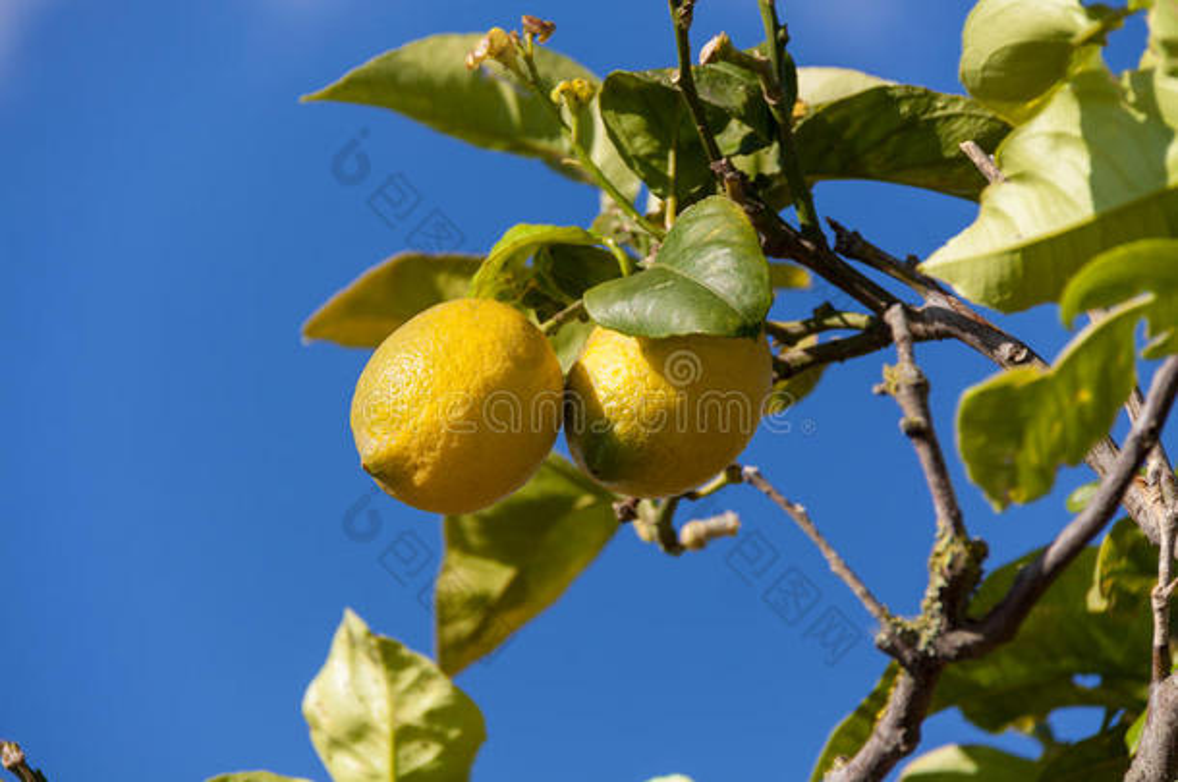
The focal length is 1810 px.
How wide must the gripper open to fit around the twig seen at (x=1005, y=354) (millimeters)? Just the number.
9

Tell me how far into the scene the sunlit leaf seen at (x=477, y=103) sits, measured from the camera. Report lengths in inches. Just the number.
27.2

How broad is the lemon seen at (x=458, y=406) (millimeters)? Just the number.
65

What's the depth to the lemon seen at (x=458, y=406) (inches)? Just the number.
20.8

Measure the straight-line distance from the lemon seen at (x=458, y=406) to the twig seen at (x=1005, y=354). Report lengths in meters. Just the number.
0.164

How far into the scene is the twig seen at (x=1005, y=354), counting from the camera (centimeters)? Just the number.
54.2

